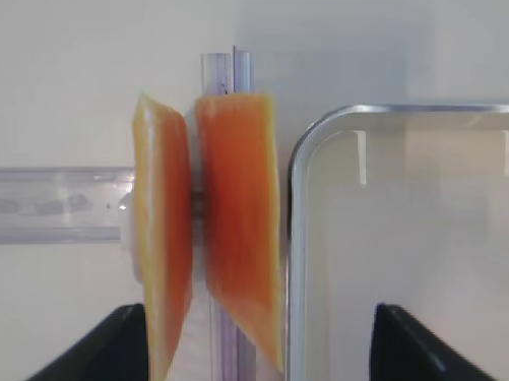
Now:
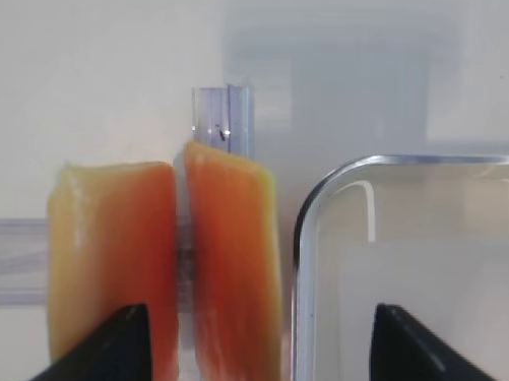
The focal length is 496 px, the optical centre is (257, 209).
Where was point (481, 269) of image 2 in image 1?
[447, 207]
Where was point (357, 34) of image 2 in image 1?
[338, 5]
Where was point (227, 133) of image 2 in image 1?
[231, 89]
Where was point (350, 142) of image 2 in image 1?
[334, 98]
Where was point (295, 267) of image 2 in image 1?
[289, 205]
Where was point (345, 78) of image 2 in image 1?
[330, 43]
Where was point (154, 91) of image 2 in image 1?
[169, 56]
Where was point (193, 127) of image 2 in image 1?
[202, 87]
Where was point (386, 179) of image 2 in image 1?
[365, 130]
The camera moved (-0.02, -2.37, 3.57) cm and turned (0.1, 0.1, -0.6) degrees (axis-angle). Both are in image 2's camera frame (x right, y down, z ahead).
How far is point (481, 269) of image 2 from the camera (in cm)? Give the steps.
In image 1: (447, 207)
Lens distortion: small
Without the rotation = (447, 207) rotated by (-0.1, -0.1, 0.6) degrees = (446, 210)
Disparity in y = 210 − 269 = -59 px
Pixels from centre = 210 − 209 = 1 px
Depth = (focal length × move down − pixels from centre × move ahead) ÷ disparity = (496 × (-2.37) − 1 × 3.57) ÷ (-59) = (-1175.52 − 3.57) ÷ (-59) = -1179.09 ÷ (-59) = 20.0 cm
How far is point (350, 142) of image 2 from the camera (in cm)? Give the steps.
In image 1: (334, 98)
Lens distortion: small
Without the rotation = (334, 98) rotated by (-0.1, -0.1, 0.6) degrees = (334, 100)
Disparity in y = 100 − 142 = -42 px
Pixels from centre = 100 − 209 = -109 px
Depth = (focal length × move down − pixels from centre × move ahead) ÷ disparity = (496 × (-2.37) − (-109) × 3.57) ÷ (-42) = (-1175.52 − (-389.13)) ÷ (-42) = -786.39 ÷ (-42) = 18.7 cm
